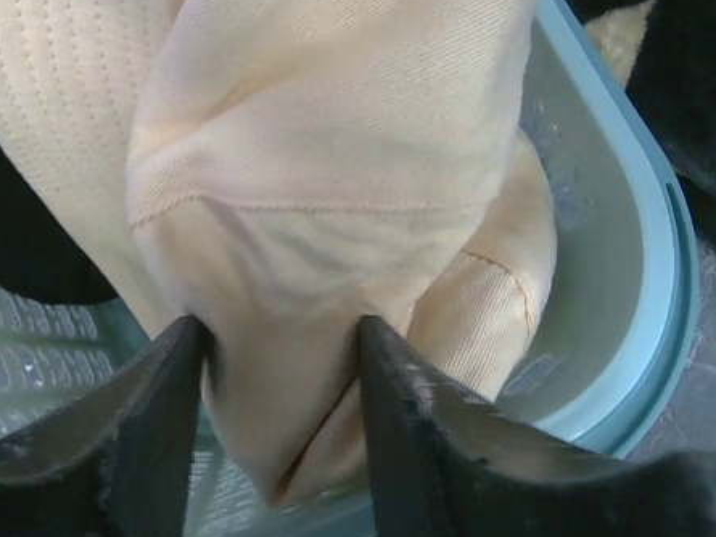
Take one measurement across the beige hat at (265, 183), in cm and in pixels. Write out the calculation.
Real size ≈ 13.0 cm
Endpoints: (31, 183), (546, 183)
Size in the image = 546 - 31 = 515 px
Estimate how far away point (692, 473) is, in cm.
3.3
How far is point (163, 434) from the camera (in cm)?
9.4
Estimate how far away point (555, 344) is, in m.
0.155
